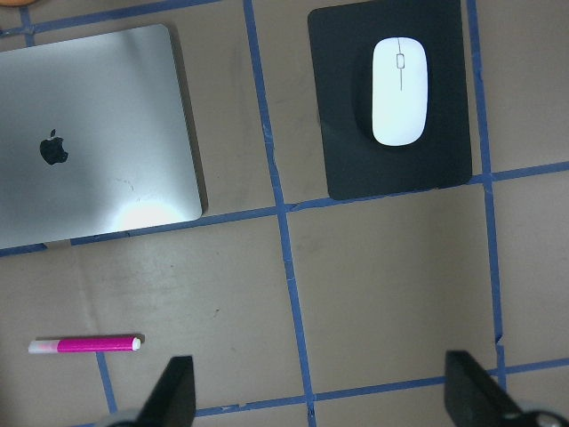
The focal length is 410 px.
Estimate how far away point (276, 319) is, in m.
0.498
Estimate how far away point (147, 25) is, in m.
0.447
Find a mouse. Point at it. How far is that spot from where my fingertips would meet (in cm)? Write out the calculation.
Where the fingertips would meet: at (316, 362), depth ≈ 16.0 cm
Mouse: at (399, 92), depth ≈ 43.4 cm
Forward = object depth - fingertip depth = 43.4 - 16.0 = 27.4 cm
Right of the fingertips ≈ 10.7 cm
Down from the fingertips ≈ -18.5 cm
Total distance = sqrt(forward^2 + right^2 + down^2) = sqrt(27.4^2 + 10.7^2 + (-18.5)^2) = 34.7 cm
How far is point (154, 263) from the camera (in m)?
0.489
